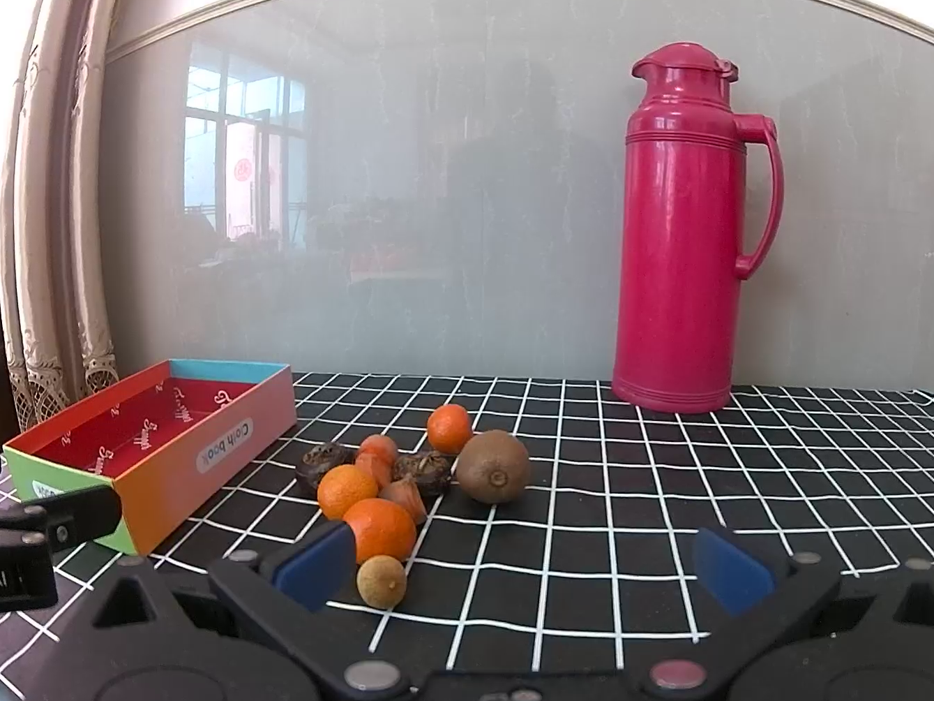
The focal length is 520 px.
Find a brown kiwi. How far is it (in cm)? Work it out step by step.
Position in the image: (491, 472)
Edge pixels: (477, 500), (510, 435)
Span in pixels = sqrt((510 - 477)^2 + (500 - 435)^2) = 73 px
Real span ≈ 5.0 cm
Depth = focal length * real span / span in pixels = 520 * 5.0 / 73 = 35.6 cm
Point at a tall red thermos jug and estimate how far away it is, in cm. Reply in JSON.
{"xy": [685, 264], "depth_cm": 49.0}
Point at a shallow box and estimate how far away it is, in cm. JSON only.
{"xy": [127, 434], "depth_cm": 40.8}
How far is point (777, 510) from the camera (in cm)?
34.9
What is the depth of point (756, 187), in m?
0.551
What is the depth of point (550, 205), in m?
0.590
